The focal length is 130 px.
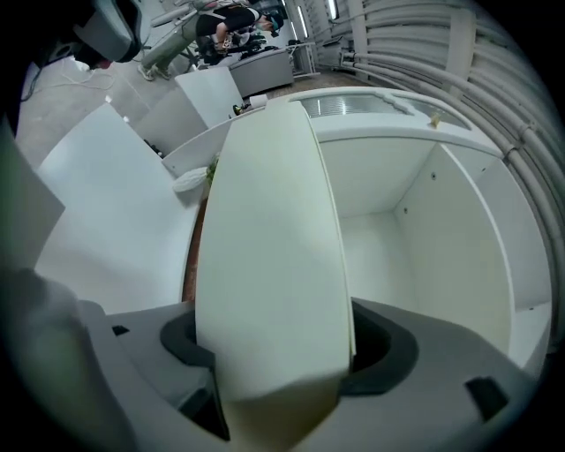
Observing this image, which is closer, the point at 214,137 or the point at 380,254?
the point at 380,254

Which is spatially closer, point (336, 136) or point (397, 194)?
point (336, 136)

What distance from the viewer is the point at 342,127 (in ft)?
0.493

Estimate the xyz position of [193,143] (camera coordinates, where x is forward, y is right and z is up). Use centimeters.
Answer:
(40.7, -34.0, 32.0)

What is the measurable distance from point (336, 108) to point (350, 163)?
1.122 m

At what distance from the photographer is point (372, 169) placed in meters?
0.208

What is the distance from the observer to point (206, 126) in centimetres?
70.2

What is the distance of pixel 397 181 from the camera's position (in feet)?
0.745

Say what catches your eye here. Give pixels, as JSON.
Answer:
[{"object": "slab", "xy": [274, 230]}]

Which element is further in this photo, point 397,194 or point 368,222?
point 368,222

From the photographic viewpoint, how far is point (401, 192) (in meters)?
0.258

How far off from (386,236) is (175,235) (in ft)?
2.388

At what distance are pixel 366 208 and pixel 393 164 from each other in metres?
0.148

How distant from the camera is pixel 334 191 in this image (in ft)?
0.864

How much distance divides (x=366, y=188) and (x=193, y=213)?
660 mm

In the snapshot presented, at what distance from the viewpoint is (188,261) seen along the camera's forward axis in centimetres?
48.5

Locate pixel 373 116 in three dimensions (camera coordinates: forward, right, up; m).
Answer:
(0.152, 0.146, 0.176)

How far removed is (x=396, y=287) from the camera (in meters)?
0.248
